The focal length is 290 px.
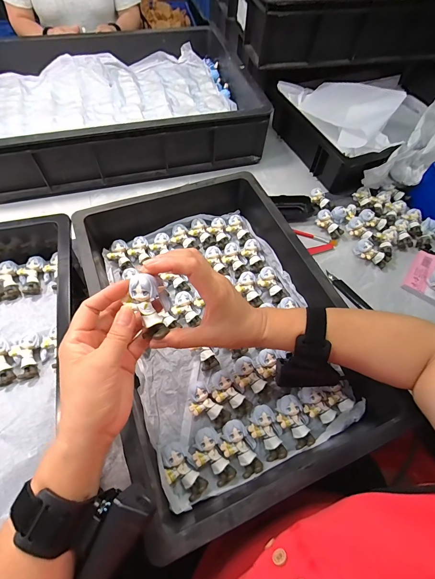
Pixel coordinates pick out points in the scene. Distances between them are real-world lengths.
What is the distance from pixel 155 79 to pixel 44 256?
54.4 centimetres

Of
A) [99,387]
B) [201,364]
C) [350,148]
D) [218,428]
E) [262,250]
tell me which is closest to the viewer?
[99,387]

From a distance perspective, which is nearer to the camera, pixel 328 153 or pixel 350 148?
pixel 328 153

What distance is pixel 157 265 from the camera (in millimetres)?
249

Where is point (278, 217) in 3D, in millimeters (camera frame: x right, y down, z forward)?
(99, -118, 470)

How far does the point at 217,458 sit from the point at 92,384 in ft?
0.666

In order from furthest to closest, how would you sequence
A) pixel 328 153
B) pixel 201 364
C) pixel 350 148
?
pixel 350 148 > pixel 328 153 > pixel 201 364

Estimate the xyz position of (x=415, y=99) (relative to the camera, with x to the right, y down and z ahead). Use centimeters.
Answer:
(49.3, -47.4, 71.3)

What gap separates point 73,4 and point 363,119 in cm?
104.0

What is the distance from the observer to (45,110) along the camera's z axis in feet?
2.104

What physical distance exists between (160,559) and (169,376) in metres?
0.196

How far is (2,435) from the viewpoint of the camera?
1.146 feet

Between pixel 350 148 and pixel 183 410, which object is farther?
pixel 350 148

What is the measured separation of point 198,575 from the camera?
0.402 metres

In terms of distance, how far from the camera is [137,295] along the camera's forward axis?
0.263 meters

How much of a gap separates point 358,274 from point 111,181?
1.730 feet

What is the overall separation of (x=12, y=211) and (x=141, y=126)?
0.997ft

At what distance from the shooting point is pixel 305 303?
17.71 inches

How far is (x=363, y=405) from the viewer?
380 millimetres

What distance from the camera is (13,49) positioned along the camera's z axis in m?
0.680

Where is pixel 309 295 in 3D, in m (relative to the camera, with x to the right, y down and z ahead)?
(0.140, 0.008, 0.437)

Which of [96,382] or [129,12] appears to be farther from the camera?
[129,12]

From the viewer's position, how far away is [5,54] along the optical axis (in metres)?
0.683
